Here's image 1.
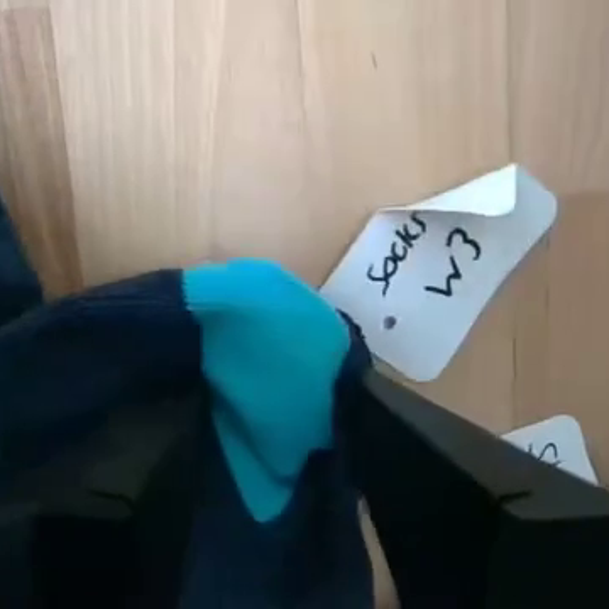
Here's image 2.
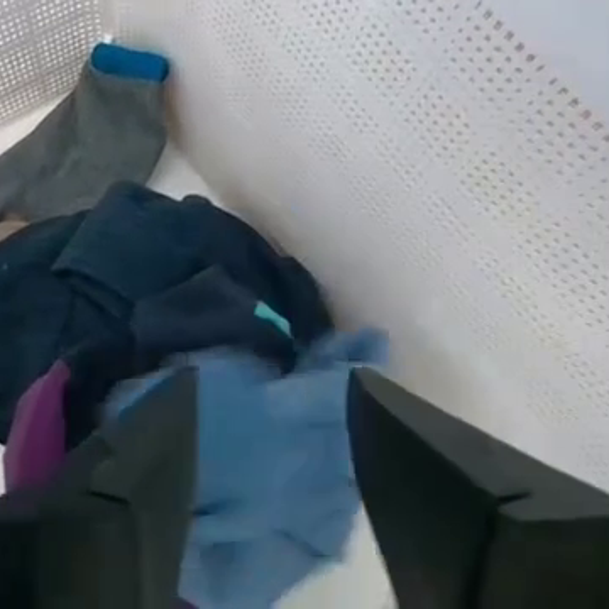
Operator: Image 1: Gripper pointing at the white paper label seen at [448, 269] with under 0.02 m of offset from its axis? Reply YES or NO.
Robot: NO.
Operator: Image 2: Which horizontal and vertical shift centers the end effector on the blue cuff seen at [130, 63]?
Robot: About 0.060 m left and 0.073 m up.
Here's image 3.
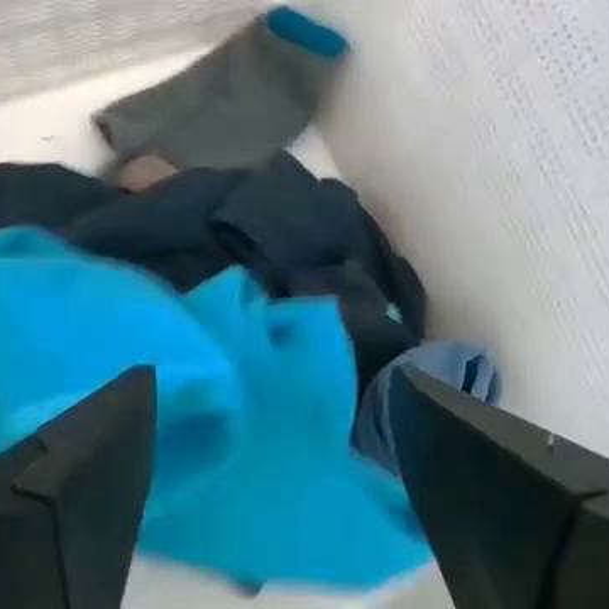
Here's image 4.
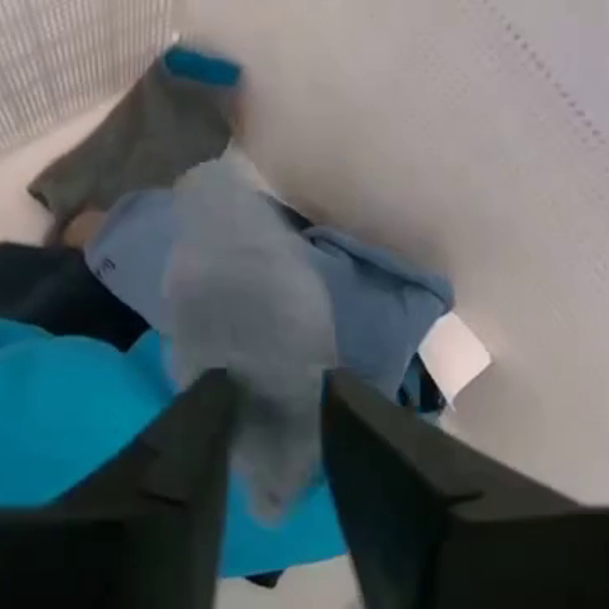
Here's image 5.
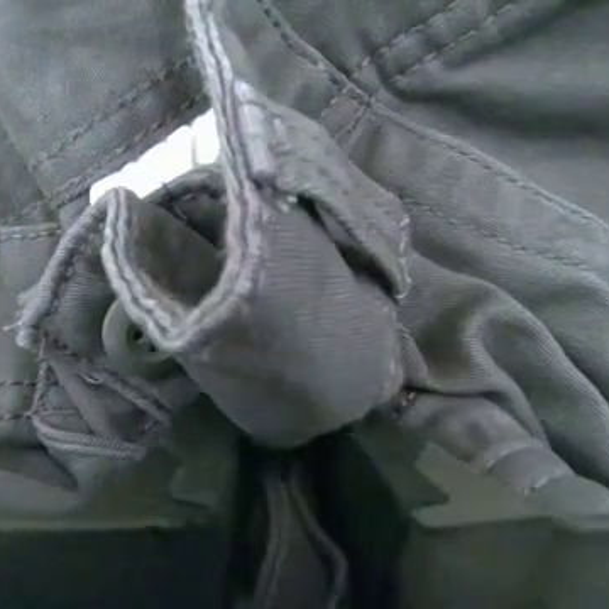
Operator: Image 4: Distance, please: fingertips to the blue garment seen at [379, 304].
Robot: Estimated at 0.154 m.
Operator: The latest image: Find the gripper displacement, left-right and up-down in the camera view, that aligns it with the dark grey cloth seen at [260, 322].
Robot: 0.006 m left and 0.029 m up.
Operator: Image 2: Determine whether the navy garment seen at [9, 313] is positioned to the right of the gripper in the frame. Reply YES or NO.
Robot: NO.
